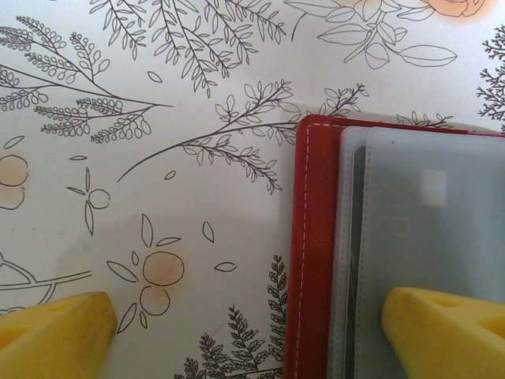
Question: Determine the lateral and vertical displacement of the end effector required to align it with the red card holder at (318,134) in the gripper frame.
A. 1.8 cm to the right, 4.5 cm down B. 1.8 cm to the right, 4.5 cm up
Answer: B

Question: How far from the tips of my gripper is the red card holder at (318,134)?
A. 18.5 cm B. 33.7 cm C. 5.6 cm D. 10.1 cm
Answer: C

